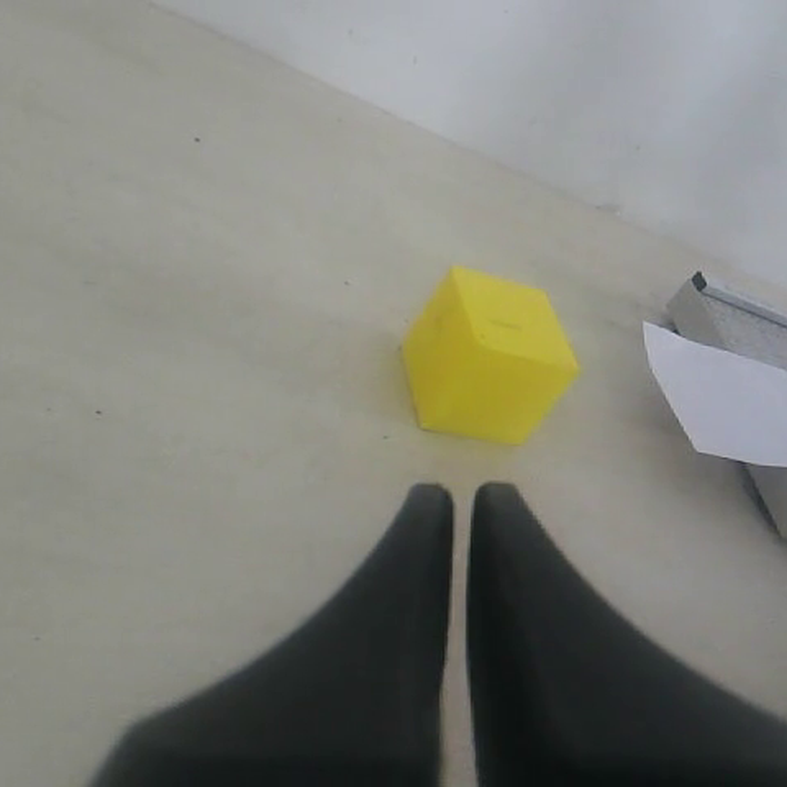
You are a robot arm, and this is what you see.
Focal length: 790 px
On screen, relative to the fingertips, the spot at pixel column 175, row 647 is lower.
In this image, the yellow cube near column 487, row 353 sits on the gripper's right.
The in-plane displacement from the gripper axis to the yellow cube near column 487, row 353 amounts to 0.6 in to the right and 2.2 in down.
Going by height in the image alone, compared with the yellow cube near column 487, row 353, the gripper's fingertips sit lower.
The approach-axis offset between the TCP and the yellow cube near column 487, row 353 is 9.3 in.
